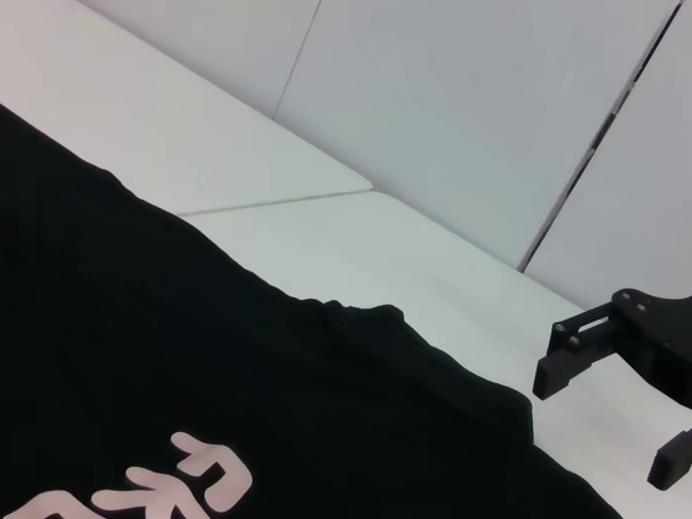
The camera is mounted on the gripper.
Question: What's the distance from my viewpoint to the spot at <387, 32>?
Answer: 89.8cm

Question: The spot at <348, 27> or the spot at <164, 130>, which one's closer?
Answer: the spot at <164, 130>

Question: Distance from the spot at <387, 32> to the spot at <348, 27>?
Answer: 5.4cm

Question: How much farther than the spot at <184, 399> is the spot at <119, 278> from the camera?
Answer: 7.5cm

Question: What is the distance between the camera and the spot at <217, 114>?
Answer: 90.3cm

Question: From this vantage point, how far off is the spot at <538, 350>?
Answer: 67.1cm

